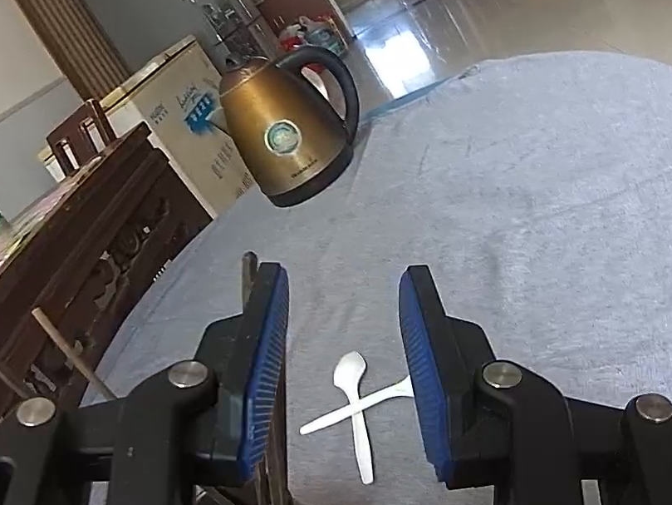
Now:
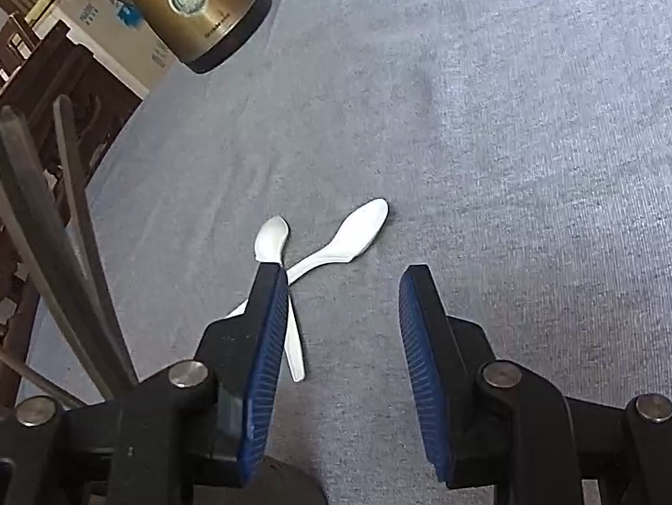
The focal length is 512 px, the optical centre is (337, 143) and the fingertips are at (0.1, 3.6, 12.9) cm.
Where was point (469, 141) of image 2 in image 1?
[525, 313]
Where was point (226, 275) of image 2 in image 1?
[302, 394]
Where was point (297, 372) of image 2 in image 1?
[367, 476]
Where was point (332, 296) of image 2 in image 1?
[401, 422]
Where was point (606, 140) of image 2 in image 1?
[631, 322]
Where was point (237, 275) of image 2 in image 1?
[312, 396]
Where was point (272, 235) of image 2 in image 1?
[350, 368]
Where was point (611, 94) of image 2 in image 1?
[640, 286]
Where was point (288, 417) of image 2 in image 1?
out of view
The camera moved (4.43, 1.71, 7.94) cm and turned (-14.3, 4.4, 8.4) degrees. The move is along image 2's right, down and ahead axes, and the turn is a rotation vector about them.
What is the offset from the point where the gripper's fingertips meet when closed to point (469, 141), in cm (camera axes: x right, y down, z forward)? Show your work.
Same point in image 1: (525, 313)
Lens distortion: too large to triangulate
Depth ≈ 29.7 cm
Right of the camera = (x − centre x) × depth ÷ focal length = (469 − 337) × 29.7 ÷ 512 = 7.7 cm
Down from the camera = (y − centre y) × depth ÷ focal length = (141 − 143) × 29.7 ÷ 512 = -0.1 cm
Offset = (right, down, depth) − fingertips = (7.7, -0.1, 29.7) − (0.1, 3.6, 12.9) = (7.6, -3.7, 16.8) cm
Between the fingers? no
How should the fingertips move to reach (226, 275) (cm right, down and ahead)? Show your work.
Same point in image 1: (302, 394)
Lens distortion: too large to triangulate
Depth ≈ 36.7 cm
Right of the camera ≈ -8.3 cm
Down from the camera ≈ 9.9 cm
Offset = (right, down, depth) − fingertips = (-8.3, 9.9, 36.7) − (0.1, 3.6, 12.9) = (-8.4, 6.3, 23.8) cm
Between the fingers? no
